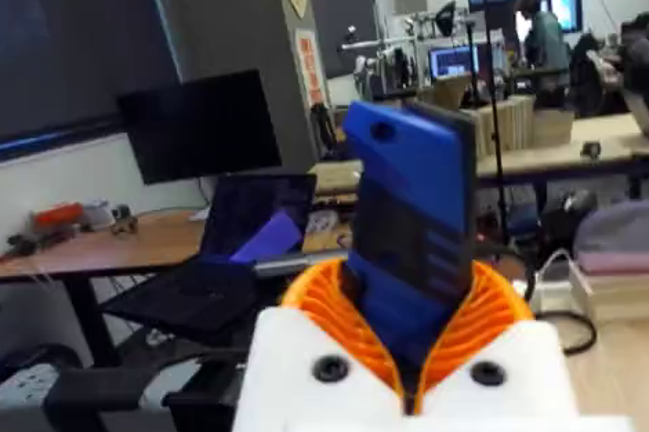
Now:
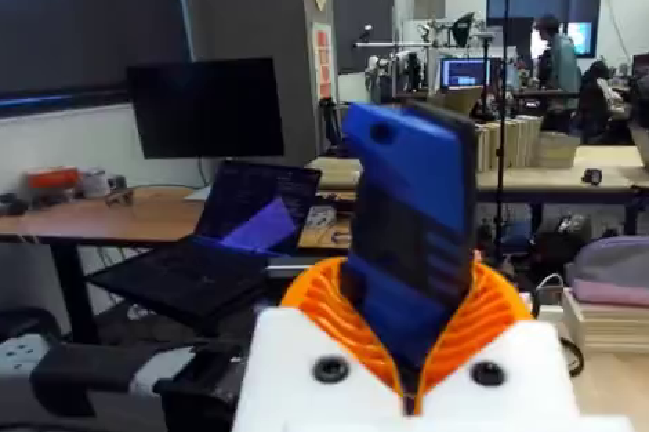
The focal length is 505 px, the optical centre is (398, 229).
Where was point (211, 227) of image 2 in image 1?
[215, 243]
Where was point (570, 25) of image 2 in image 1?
[554, 1]
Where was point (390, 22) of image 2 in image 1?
[373, 21]
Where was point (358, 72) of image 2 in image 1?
[346, 74]
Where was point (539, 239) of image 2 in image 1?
[545, 218]
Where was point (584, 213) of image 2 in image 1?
[588, 187]
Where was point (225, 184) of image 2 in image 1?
[224, 200]
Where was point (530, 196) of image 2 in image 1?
[532, 176]
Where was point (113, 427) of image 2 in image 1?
out of view
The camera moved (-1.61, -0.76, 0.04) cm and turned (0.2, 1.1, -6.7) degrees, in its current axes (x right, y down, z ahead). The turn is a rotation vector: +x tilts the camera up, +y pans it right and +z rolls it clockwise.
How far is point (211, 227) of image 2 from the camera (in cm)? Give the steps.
In image 1: (215, 243)
Lens distortion: small
Without the rotation = (215, 243) rotated by (-0.2, -1.1, 6.7) degrees = (203, 223)
Shift in x = 203 - 211 = -8 px, too small to triangulate
Depth ~ 111.8 cm
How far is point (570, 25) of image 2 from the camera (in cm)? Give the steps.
In image 1: (554, 1)
Lens distortion: small
Without the rotation = (554, 1) rotated by (-0.2, -1.1, 6.7) degrees = (568, 24)
Shift in x = 568 - 570 = -2 px, too small to triangulate
Depth ~ 504.6 cm
